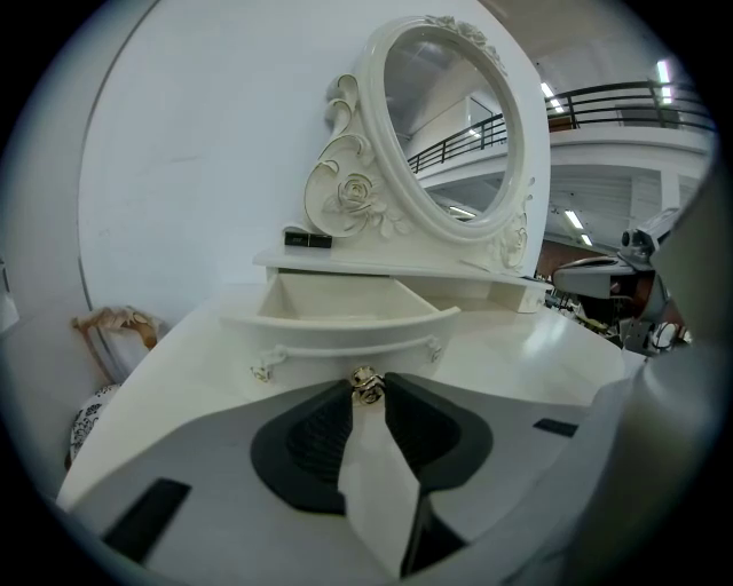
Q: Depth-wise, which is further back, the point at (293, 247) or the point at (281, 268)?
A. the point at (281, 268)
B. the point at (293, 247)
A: B
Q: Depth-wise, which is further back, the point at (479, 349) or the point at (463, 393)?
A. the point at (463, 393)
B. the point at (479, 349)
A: B
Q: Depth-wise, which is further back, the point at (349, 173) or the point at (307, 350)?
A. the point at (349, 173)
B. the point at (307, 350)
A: A
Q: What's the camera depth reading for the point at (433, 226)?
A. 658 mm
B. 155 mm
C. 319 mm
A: C
